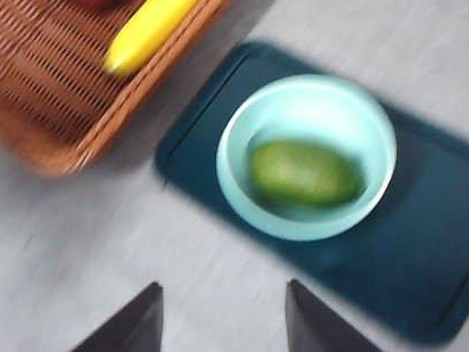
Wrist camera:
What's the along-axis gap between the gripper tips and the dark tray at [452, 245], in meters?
Approximately 0.227 meters.
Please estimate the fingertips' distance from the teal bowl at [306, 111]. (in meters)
Approximately 0.283 meters.
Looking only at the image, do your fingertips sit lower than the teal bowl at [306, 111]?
Yes.
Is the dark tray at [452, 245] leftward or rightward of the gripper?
Right.
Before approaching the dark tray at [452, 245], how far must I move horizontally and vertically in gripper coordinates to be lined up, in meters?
0.167 meters right, 0.112 meters down.
